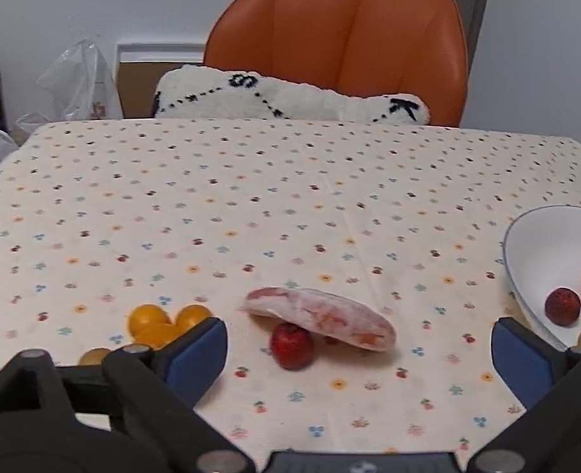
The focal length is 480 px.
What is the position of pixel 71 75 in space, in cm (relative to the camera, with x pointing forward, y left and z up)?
(136.7, 73.0, 50.2)

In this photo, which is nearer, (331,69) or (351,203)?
(351,203)

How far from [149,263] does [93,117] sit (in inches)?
52.18

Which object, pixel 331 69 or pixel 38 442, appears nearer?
pixel 38 442

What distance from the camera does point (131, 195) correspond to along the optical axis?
383 millimetres

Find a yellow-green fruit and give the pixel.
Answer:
[95, 355]

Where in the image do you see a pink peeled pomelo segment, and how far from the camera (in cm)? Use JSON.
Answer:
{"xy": [319, 318], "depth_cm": 23.8}

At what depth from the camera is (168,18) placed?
1.538 meters

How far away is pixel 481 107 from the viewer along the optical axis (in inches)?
66.34

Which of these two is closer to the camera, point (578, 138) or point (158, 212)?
point (158, 212)

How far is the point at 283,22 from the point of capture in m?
0.814

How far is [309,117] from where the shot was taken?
76.6 cm

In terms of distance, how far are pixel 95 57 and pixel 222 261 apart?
1.366 metres

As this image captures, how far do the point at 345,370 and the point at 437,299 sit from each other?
9.2 centimetres

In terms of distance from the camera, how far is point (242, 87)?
76.7 cm

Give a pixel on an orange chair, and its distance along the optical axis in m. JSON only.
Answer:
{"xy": [341, 41], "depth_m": 0.822}

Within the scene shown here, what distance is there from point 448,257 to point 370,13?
1.996 feet

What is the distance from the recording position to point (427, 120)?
72.6cm

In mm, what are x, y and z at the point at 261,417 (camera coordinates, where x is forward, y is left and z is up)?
(229, 17, -92)

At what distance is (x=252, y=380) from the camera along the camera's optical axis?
24.8 centimetres

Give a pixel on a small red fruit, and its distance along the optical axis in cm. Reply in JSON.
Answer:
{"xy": [291, 345], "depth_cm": 24.9}
